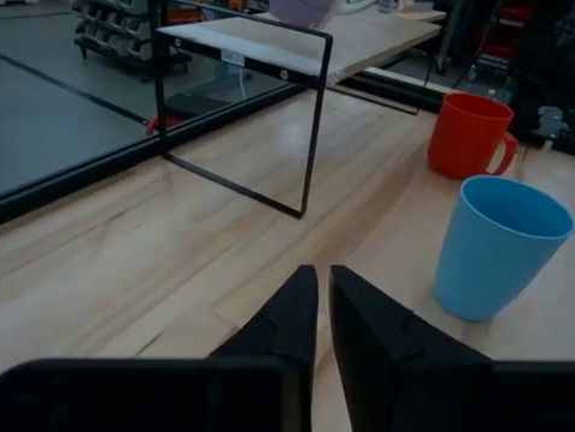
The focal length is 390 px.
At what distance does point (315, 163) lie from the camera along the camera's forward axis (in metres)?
0.51

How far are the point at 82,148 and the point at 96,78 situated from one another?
1.17 metres

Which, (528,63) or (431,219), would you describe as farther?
(528,63)

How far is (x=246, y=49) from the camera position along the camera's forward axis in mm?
363

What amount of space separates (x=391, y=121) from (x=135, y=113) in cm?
231.2

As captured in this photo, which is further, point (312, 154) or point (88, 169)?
point (88, 169)

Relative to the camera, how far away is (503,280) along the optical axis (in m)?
0.27

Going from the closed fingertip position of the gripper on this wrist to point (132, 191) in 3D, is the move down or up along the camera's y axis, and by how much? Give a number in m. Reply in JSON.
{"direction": "up", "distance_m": 0.046}

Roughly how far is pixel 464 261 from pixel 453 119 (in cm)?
25.2

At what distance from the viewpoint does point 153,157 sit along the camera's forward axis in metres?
0.48

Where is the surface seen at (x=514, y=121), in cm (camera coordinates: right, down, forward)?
(37.3, -15.4, 63.0)

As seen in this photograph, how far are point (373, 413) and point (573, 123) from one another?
2.393 ft

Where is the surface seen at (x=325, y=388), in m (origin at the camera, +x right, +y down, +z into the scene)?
(0.025, 0.112, 0.251)

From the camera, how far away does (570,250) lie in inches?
15.89

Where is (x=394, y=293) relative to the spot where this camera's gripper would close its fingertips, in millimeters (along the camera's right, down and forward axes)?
(80, 45, 219)

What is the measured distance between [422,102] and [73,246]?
0.62 m

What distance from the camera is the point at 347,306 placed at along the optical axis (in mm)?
82

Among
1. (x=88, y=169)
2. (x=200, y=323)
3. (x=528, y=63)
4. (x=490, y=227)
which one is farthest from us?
(x=528, y=63)

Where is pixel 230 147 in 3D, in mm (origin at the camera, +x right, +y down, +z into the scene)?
(-76, -92, 521)

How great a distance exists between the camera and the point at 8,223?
1.157 ft

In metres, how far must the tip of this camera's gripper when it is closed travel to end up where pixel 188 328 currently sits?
0.20

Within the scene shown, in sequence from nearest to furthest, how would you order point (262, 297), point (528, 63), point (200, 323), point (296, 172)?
point (200, 323), point (262, 297), point (296, 172), point (528, 63)

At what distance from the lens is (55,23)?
4100mm

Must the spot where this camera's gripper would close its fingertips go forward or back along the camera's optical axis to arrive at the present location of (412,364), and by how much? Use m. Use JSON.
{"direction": "back", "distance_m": 0.053}

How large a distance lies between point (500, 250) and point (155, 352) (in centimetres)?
24.2

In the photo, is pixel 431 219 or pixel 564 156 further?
pixel 564 156

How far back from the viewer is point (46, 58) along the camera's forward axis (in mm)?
3242
